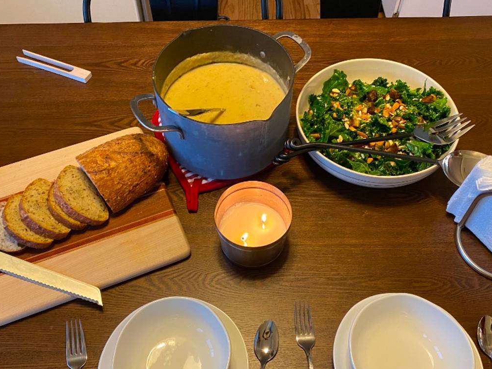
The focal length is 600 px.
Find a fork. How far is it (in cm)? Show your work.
Position in the image: (421, 133)
Edge pixels: (274, 157), (473, 125)
Apparent size = sqrt((473 - 274)^2 + (157 - 125)^2) = 202 px
Actual size ≈ 30.5 cm
Depth = focal length * actual size / apparent size = 600 * 30.5 / 202 = 90.6 cm
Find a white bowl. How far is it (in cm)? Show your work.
Position in the image: (367, 76)
Edge pixels: (366, 58), (369, 185)
Apparent size = sqrt((369 - 366)^2 + (185 - 58)^2) = 127 px
Actual size ≈ 21.3 cm
Depth = focal length * actual size / apparent size = 600 * 21.3 / 127 = 100.6 cm
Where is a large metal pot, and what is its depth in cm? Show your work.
Position in the image: (223, 138)
Edge pixels: (200, 174), (250, 29)
Apparent size = sqrt((250 - 200)^2 + (174 - 29)^2) = 153 px
Actual size ≈ 22.8 cm
Depth = focal length * actual size / apparent size = 600 * 22.8 / 153 = 89.4 cm
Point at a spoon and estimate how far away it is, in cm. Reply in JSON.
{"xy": [491, 351], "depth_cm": 77.2}
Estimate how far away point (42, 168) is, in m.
0.957
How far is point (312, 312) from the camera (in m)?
0.821
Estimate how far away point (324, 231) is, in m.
0.896
